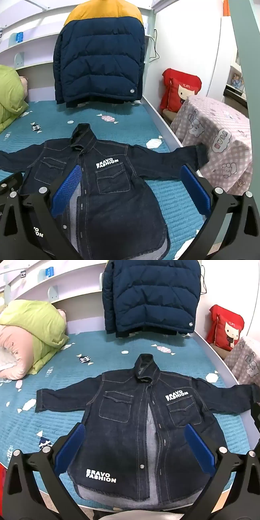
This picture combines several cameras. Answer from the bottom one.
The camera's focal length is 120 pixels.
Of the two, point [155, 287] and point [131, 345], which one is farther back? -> Point [131, 345]
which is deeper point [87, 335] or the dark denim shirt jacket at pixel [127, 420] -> Point [87, 335]
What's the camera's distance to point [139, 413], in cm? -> 44.4cm
